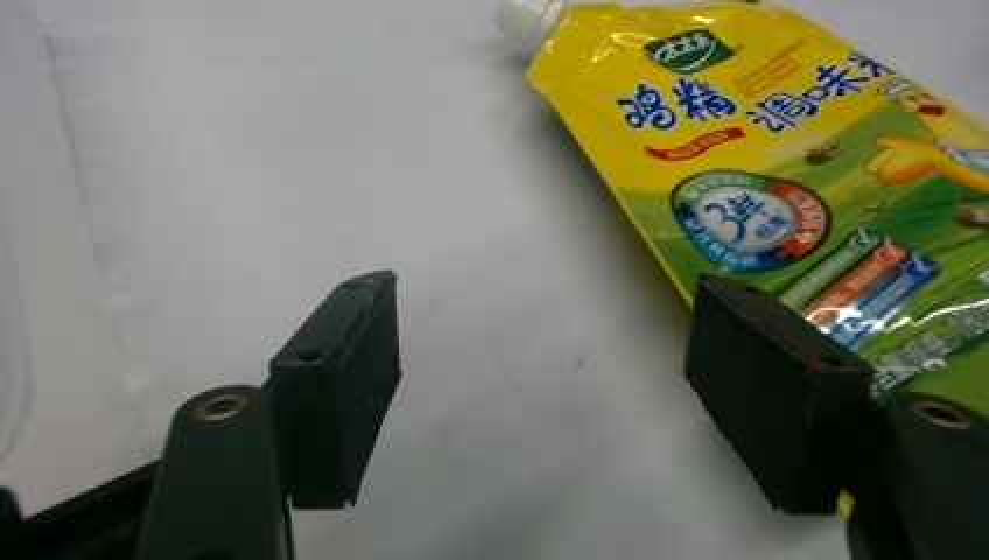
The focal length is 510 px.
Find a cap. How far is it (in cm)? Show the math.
Location: (523, 26)
Opposite edges: (497, 26), (556, 26)
Apparent span = 556 - 497 = 59 px
Actual span ~ 2.2 cm
Depth = focal length * actual span / apparent span = 510 * 2.2 / 59 = 19.0 cm
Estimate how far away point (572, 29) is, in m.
0.183
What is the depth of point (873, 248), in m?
0.124
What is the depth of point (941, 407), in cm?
6.3
